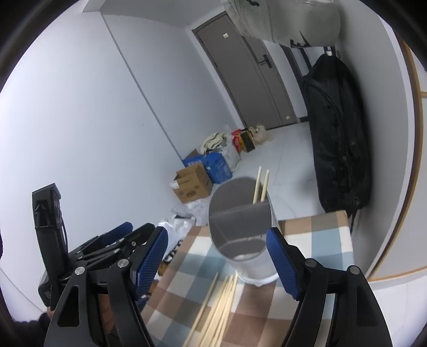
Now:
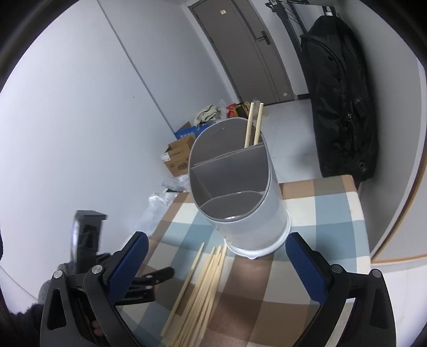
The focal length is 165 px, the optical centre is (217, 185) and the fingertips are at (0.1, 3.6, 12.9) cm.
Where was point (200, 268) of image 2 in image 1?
[216, 293]
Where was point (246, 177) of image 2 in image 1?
[254, 225]
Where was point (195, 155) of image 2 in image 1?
[213, 206]
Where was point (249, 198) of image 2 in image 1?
[257, 245]
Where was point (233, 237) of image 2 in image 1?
[243, 269]
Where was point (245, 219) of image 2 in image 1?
[254, 259]
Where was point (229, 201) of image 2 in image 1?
[241, 245]
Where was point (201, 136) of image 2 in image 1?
[217, 190]
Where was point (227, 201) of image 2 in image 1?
[240, 245]
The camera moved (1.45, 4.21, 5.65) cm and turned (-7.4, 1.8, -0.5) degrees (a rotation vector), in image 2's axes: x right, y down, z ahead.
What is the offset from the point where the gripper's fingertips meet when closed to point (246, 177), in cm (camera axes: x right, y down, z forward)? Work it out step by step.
Match in image 1: (254, 225)
Lens distortion: too large to triangulate
Depth by eye ≈ 21.6 cm
Right of the camera = (x - centre x) * depth / focal length = (246 - 217) * 21.6 / 165 = 3.8 cm
Down from the camera = (y - centre y) * depth / focal length = (177 - 185) * 21.6 / 165 = -1.0 cm
Offset = (right, down, depth) - fingertips = (3.8, -1.0, 21.6) - (0.1, 3.6, 12.9) = (3.7, -4.6, 8.7) cm
Between the fingers? no
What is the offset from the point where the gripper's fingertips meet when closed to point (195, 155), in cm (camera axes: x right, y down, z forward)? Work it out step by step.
Match in image 1: (213, 206)
Lens distortion: small
With the camera's turn undone = (213, 206) rotated by (7.4, -1.8, 0.5) degrees = (208, 185)
Parallax in y = 185 - 155 = 30 px
Pixels from centre = 185 - 185 = 0 px
Depth = (focal length * move down - pixels from centre * move ahead) / parallax = (165 * 4.21 - 0 * 5.65) / 30 = (694.65 - 0) / 30 = 694.65 / 30 = 23.2 cm
Right of the camera = (x - centre x) * depth / focal length = (195 - 217) * 23.2 / 165 = -3.1 cm
Down from the camera = (y - centre y) * depth / focal length = (155 - 185) * 23.2 / 165 = -4.2 cm
Offset = (right, down, depth) - fingertips = (-3.1, -4.2, 23.2) - (0.1, 3.6, 12.9) = (-3.2, -7.8, 10.3) cm
Between the fingers? no
